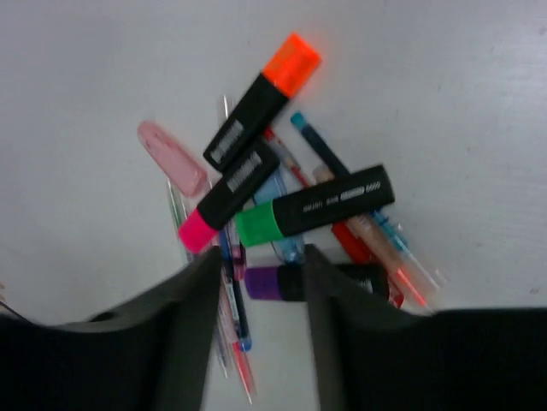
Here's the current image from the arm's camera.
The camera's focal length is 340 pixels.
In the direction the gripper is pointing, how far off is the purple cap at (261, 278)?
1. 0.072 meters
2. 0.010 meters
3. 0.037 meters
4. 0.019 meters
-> 3.
